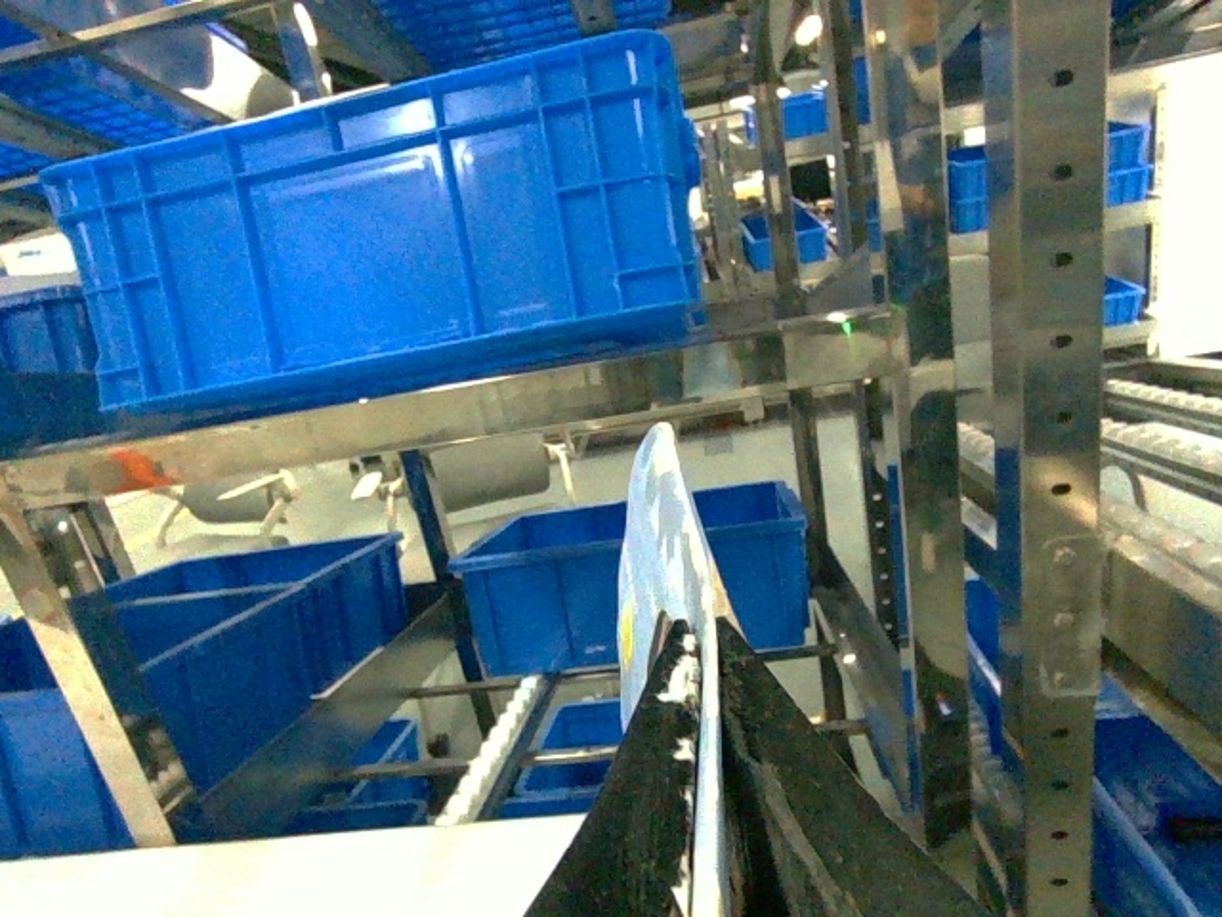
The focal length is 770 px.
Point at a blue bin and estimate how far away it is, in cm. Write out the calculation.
Location: (482, 220)
Edge pixels: (353, 94), (421, 386)
Apparent size = √((421 − 353)² + (386 − 94)²) = 300 px
Actual size ≈ 18.9 cm
Distance from the camera = focal length × actual size / apparent size = 770 × 18.9 / 300 = 48.5 cm
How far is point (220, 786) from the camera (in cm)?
74.1
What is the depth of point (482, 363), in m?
0.507
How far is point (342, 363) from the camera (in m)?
0.485
